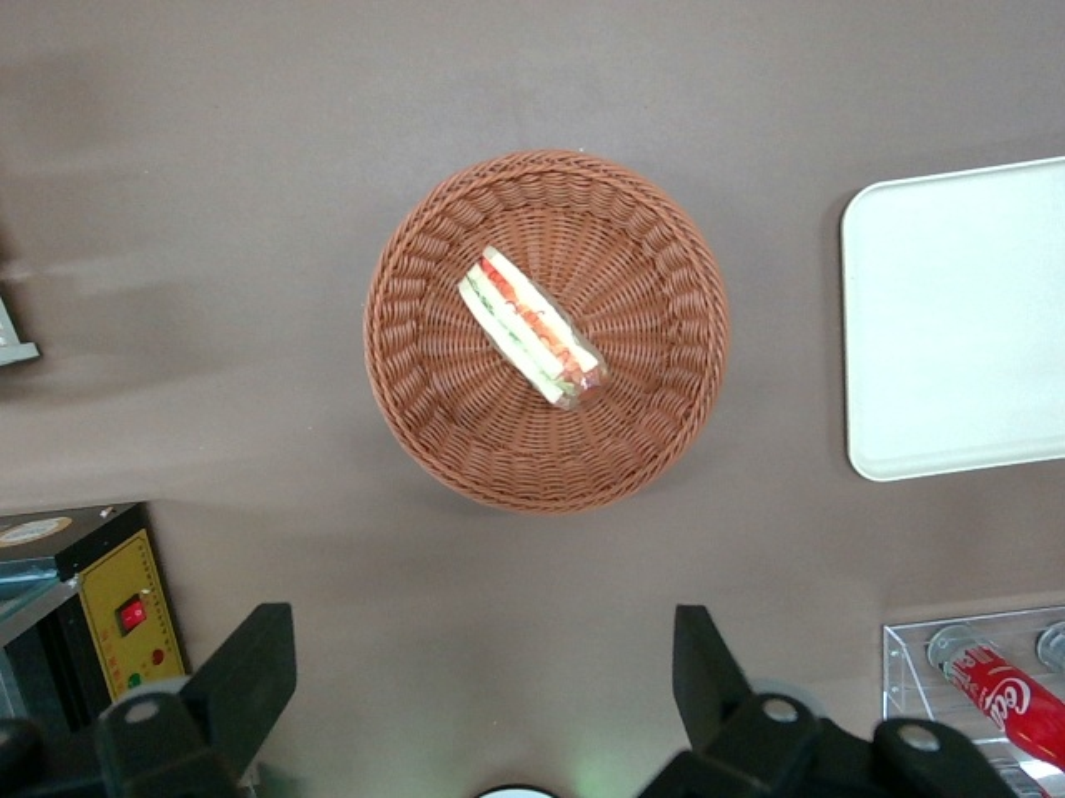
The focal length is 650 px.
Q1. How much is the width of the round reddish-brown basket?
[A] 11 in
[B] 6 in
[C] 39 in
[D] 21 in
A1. A

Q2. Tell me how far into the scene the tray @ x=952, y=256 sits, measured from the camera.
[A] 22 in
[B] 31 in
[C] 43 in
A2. A

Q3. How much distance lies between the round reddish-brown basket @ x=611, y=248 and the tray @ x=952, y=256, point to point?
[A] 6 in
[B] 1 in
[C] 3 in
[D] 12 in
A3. D

